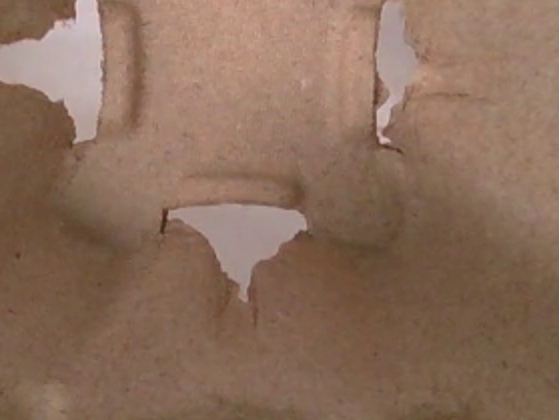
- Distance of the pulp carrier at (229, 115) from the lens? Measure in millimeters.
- 118 mm.
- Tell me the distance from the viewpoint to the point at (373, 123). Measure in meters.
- 0.123 m.
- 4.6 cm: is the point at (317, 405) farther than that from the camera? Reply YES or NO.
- YES.
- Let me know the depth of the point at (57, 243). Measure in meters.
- 0.106 m.
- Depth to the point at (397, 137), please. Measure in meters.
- 0.119 m.
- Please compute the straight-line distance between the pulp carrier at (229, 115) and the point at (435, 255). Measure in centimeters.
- 3.6 cm.
